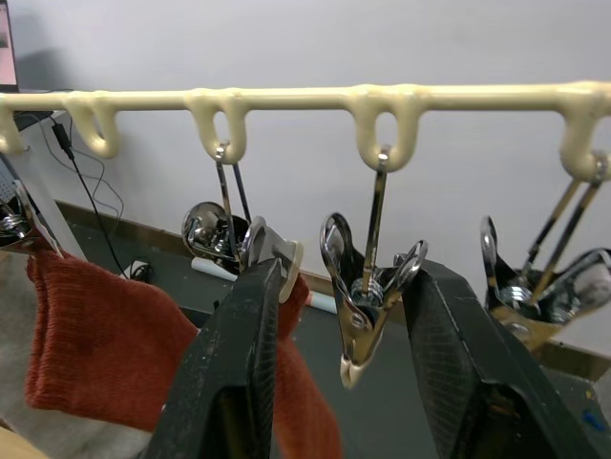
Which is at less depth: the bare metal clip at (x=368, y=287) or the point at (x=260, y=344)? the point at (x=260, y=344)
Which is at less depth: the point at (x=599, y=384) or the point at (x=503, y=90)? the point at (x=503, y=90)
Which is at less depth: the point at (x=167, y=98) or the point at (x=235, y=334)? the point at (x=235, y=334)
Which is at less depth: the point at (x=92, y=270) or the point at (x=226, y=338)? the point at (x=226, y=338)
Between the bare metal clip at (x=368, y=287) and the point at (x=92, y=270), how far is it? 11.4 cm
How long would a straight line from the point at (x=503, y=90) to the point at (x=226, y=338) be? 7.6 cm
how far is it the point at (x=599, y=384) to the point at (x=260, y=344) 111.6 cm
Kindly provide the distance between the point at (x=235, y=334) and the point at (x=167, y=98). 7.1 cm
